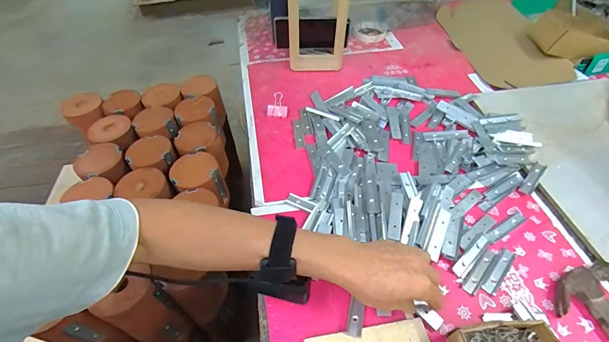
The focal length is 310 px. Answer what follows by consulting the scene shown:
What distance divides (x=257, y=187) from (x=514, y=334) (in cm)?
39.1

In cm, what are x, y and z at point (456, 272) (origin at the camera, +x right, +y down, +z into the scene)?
(20.7, 13.8, 42.3)

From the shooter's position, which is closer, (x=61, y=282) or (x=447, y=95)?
(x=61, y=282)

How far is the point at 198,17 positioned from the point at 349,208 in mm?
2549

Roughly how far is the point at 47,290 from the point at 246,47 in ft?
2.376

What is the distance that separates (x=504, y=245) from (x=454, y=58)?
0.508 meters

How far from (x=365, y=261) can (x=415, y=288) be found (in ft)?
0.187

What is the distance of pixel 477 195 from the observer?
19.85 inches

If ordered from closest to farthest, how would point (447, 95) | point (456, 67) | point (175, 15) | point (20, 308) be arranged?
point (20, 308) → point (447, 95) → point (456, 67) → point (175, 15)

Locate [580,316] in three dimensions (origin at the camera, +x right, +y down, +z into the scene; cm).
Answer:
(34.3, 18.2, 38.8)

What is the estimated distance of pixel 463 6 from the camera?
911 mm

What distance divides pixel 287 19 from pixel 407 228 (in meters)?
0.493

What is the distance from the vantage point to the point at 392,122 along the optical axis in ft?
2.019

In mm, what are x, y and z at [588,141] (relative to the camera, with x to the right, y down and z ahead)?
(526, -54, 578)

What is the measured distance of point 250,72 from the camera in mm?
738

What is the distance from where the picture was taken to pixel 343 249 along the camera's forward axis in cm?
31.7

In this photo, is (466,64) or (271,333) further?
(466,64)

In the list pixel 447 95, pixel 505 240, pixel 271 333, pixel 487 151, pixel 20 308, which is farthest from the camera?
pixel 447 95

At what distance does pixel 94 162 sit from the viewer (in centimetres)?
53.9

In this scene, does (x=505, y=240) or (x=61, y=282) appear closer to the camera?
(x=61, y=282)

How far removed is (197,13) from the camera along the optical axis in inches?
97.77

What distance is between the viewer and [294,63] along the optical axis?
72.3 cm

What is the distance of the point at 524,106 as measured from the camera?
63.6cm
